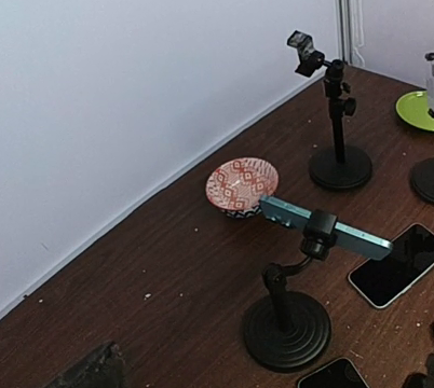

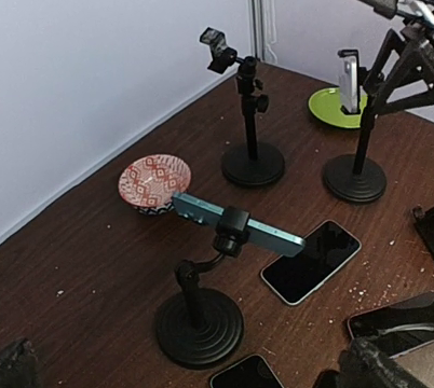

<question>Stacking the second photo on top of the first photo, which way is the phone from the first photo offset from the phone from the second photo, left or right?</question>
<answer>right</answer>
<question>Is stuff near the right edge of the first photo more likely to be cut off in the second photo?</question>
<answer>no</answer>
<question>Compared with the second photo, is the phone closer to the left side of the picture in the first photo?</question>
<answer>no</answer>
